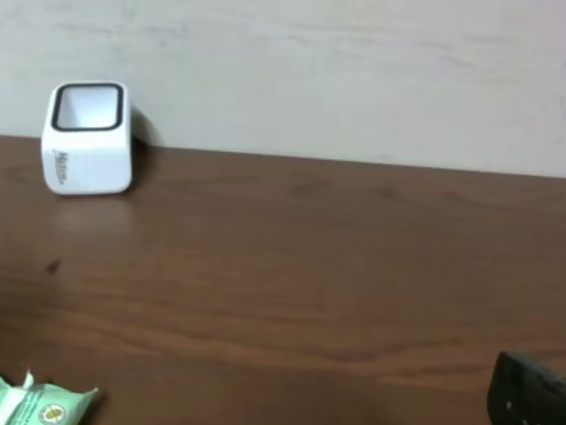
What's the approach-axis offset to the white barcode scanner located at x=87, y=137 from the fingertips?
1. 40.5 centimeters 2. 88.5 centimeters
1. 40.5 centimeters
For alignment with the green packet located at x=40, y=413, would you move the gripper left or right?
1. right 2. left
2. left
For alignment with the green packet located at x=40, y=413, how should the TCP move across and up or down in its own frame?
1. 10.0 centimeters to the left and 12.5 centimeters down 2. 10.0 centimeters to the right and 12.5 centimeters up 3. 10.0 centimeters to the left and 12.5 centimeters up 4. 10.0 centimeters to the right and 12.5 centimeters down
1. 10.0 centimeters to the left and 12.5 centimeters down
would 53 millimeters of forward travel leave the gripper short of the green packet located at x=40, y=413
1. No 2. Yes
2. Yes
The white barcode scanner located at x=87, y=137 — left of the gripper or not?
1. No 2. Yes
2. Yes
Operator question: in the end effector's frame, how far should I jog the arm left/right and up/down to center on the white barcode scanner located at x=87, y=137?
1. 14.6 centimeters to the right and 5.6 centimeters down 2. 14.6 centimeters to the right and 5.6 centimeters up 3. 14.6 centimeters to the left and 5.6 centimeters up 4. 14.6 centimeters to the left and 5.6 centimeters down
4. 14.6 centimeters to the left and 5.6 centimeters down
